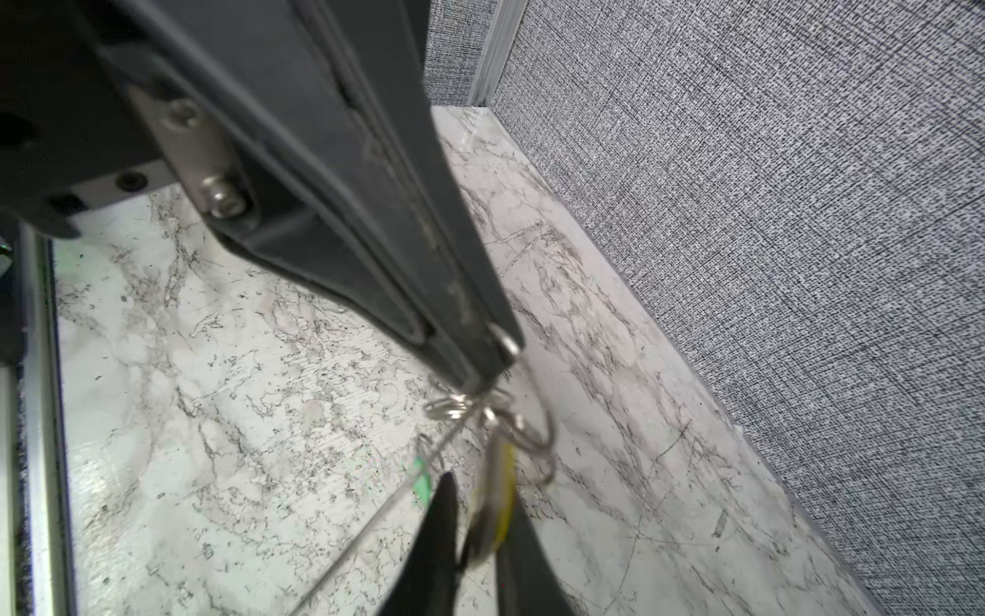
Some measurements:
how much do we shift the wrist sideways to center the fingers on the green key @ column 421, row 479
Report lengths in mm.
left by 53
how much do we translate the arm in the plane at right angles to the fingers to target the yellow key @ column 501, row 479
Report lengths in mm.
right by 7, then up by 12
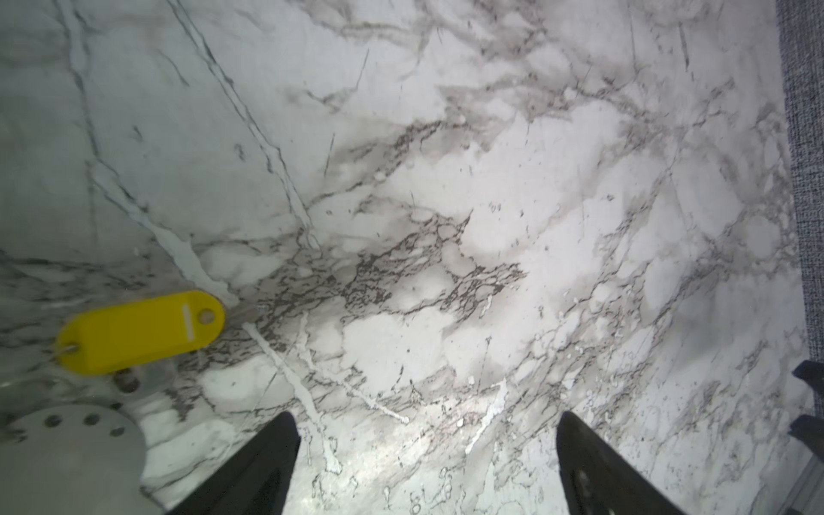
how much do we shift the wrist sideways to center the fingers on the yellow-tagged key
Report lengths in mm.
left by 103
